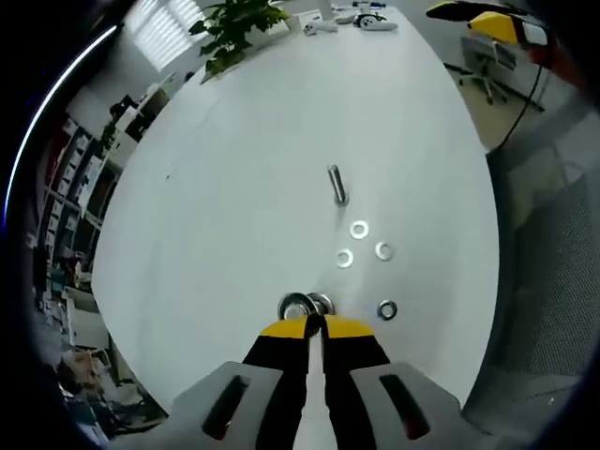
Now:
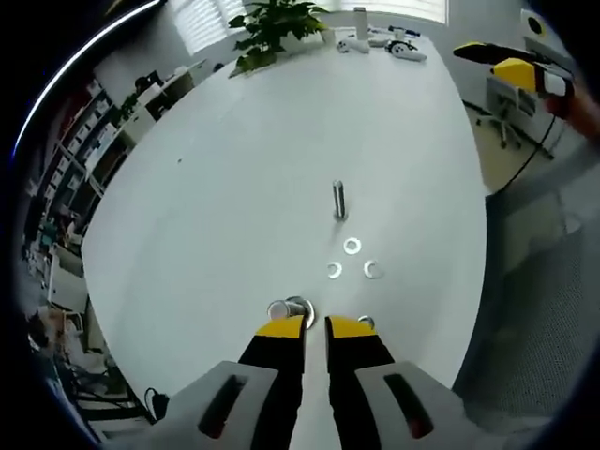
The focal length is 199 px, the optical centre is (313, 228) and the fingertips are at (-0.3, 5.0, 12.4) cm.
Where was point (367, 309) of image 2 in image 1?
[386, 294]
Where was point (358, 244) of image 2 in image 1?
[365, 227]
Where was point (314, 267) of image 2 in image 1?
[323, 257]
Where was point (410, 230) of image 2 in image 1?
[415, 203]
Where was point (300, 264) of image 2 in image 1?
[309, 258]
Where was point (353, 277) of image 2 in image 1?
[367, 263]
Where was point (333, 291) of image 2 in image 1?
[348, 279]
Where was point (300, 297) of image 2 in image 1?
[315, 293]
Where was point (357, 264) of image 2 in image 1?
[368, 248]
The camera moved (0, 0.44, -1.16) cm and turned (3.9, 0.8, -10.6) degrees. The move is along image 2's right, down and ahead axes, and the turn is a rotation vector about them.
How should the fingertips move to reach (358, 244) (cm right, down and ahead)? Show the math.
In image 1: (365, 227)
Lens distortion: small
Corrected for the turn = (365, 227) rotated by (-3.9, -0.8, 10.6) degrees = (360, 250)
Disparity in y = 250 − 244 = 6 px, too small to triangulate
Depth ≈ 21.5 cm
Right of the camera = (x − centre x) × depth ÷ focal length = (358 − 313) × 21.5 ÷ 199 = 4.9 cm
Down from the camera = (y − centre y) × depth ÷ focal length = (244 − 228) × 21.5 ÷ 199 = 1.7 cm
Offset = (right, down, depth) − fingertips = (4.9, 1.7, 21.5) − (-0.3, 5.0, 12.4) = (5.2, -3.3, 9.1) cm
Between the fingers? no
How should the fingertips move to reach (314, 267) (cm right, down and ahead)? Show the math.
In image 1: (323, 257)
Lens distortion: small
Corrected for the turn = (323, 257) rotated by (-3.9, -0.8, 10.6) degrees = (314, 272)
Disparity in y = 272 − 267 = 5 px, too small to triangulate
Depth ≈ 21.3 cm
Right of the camera = (x − centre x) × depth ÷ focal length = (314 − 313) × 21.3 ÷ 199 = 0.1 cm
Down from the camera = (y − centre y) × depth ÷ focal length = (267 − 228) × 21.3 ÷ 199 = 4.2 cm
Offset = (right, down, depth) − fingertips = (0.1, 4.2, 21.3) − (-0.3, 5.0, 12.4) = (0.4, -0.8, 8.9) cm
Between the fingers? no
